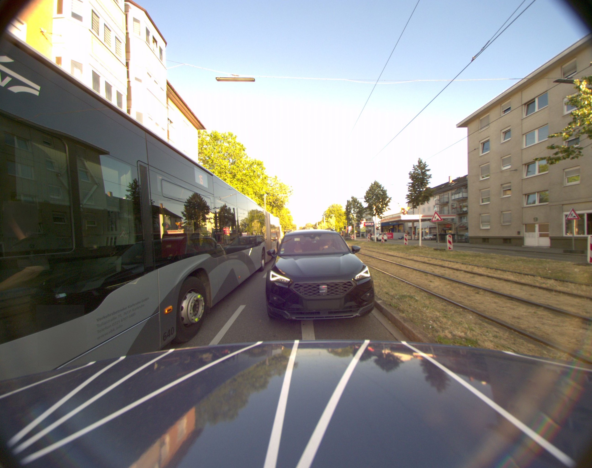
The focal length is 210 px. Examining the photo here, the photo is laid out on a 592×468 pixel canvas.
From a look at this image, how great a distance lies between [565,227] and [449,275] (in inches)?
686

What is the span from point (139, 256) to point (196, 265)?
1.18 m

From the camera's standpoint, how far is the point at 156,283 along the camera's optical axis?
2.39 metres

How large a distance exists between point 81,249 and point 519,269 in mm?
12615

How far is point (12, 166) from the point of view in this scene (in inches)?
46.7

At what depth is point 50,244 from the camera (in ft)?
4.57

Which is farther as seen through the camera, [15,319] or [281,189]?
[281,189]

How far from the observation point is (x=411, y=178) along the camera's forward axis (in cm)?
1719

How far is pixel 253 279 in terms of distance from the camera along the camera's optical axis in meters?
8.08

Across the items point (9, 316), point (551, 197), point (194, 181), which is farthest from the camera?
point (551, 197)

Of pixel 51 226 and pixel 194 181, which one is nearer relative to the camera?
pixel 51 226

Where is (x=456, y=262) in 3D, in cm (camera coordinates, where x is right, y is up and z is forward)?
(812, -135, 1056)

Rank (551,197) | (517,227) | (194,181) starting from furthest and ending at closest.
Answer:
(517,227) → (551,197) → (194,181)

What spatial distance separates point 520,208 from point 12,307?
28.6m

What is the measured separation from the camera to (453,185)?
1921 inches

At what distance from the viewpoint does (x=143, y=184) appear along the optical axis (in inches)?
87.9

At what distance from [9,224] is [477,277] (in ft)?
33.7

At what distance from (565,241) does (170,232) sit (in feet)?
86.6

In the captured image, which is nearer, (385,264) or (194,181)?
(194,181)

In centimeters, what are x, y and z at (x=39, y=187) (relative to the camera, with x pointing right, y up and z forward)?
(-171, 32, 138)

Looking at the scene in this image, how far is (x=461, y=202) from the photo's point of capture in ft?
148

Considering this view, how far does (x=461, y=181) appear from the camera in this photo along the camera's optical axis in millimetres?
47702

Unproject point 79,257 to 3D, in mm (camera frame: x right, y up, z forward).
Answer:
(-1757, -171, 1676)
